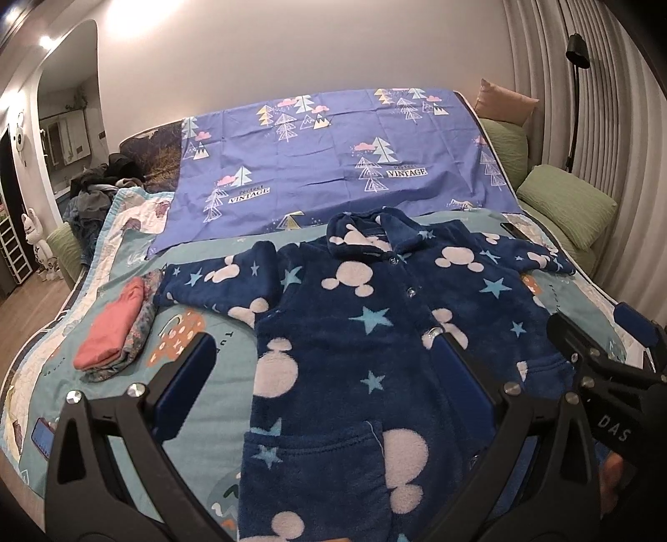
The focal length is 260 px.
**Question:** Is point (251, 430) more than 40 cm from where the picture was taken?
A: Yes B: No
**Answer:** B

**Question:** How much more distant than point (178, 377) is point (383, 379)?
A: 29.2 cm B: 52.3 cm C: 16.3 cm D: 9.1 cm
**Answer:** C

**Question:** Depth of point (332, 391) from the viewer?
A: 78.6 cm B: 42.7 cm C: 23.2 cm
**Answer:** C

